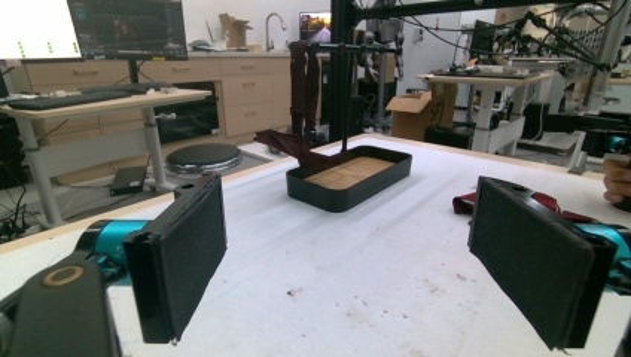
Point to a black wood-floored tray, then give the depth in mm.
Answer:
(350, 195), 391 mm

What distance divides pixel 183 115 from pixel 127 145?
0.957m

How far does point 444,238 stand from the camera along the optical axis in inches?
13.25

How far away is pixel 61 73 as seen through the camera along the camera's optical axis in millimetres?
1978

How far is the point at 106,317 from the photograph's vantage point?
0.159ft

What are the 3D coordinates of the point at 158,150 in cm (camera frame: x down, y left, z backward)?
(-16.3, 93.0, -190.3)

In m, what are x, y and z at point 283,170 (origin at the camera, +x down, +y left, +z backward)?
(-0.014, 0.053, -0.532)

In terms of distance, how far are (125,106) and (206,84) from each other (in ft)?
4.948

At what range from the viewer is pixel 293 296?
0.255 m

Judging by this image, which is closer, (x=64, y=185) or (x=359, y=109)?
(x=64, y=185)

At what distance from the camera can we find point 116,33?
1589 millimetres

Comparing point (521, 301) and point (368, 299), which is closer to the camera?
point (521, 301)

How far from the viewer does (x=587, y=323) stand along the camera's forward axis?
2.53 inches

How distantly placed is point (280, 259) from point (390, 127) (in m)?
3.459

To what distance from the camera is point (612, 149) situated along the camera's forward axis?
326 mm

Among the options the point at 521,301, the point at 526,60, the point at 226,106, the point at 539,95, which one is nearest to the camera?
the point at 521,301

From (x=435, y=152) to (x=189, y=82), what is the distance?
245.6 cm

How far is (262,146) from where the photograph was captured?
3.001 m
